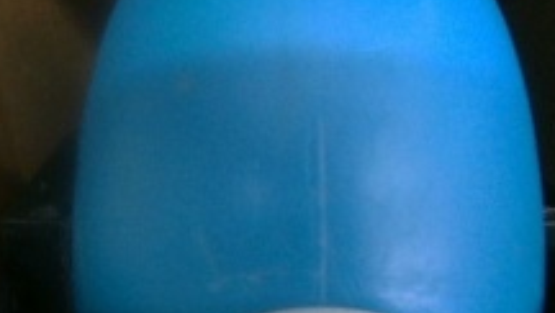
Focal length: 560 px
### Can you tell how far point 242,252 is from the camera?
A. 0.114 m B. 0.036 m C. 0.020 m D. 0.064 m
D

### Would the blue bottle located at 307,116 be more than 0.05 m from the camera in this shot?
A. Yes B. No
A

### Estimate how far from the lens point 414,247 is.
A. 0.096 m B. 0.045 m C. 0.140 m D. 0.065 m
D

